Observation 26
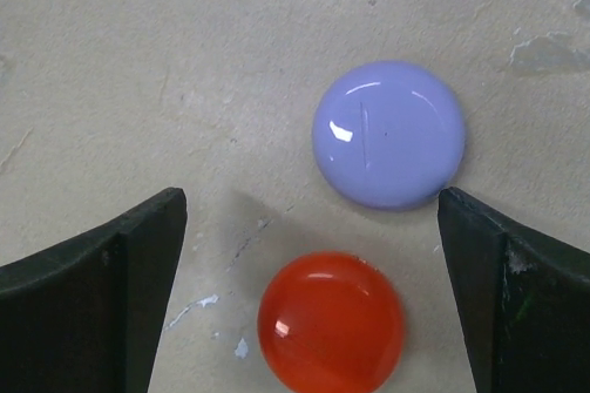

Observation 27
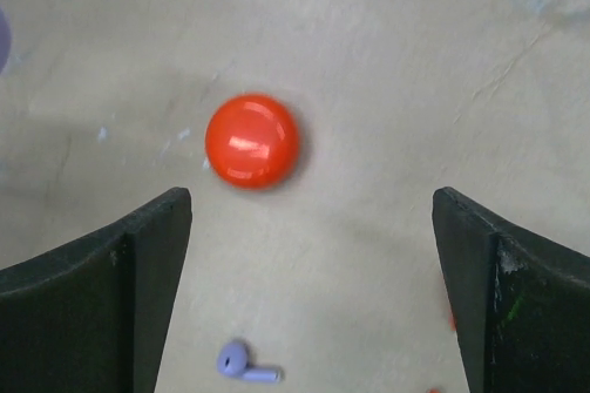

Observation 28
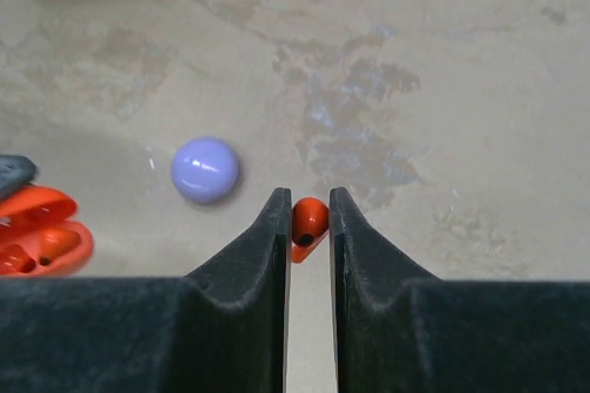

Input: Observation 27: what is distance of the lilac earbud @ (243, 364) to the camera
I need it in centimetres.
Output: 23.0 cm.
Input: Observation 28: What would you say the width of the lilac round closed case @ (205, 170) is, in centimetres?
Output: 5.0 cm.
